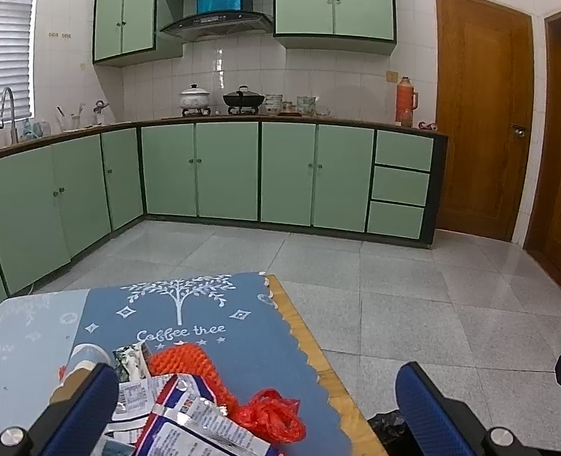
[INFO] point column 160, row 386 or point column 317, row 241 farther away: point column 317, row 241
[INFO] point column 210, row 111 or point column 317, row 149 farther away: point column 210, row 111
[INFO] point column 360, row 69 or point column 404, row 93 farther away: point column 360, row 69
